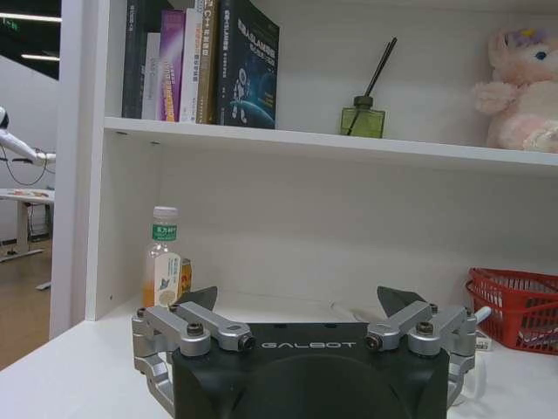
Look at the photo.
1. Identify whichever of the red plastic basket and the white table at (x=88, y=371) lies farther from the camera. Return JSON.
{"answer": "red plastic basket"}
